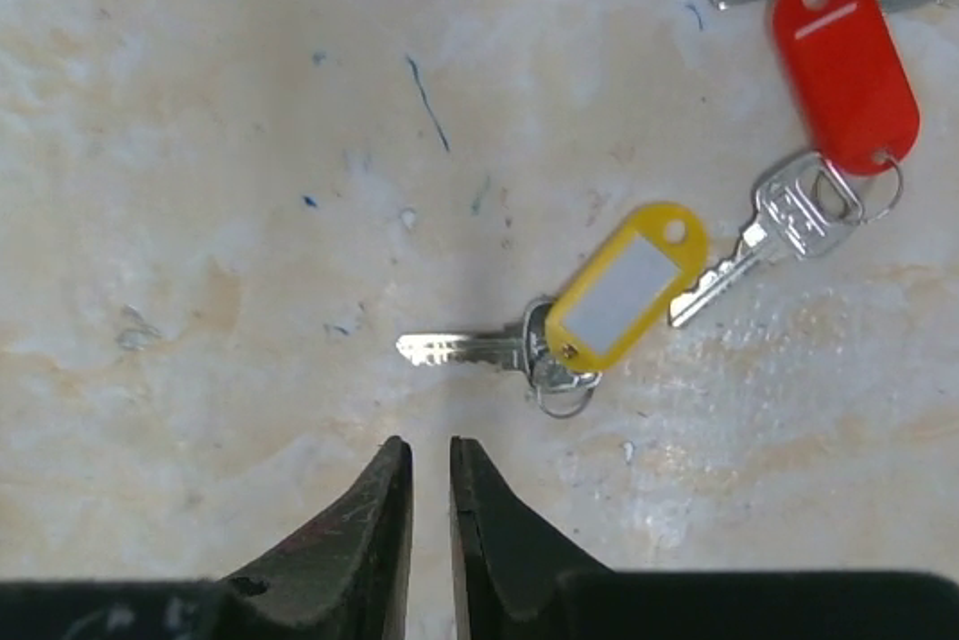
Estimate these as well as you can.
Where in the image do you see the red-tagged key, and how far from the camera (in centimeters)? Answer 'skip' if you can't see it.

(846, 63), 15.8 cm

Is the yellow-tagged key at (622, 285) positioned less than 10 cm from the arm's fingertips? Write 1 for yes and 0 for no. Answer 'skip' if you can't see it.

1

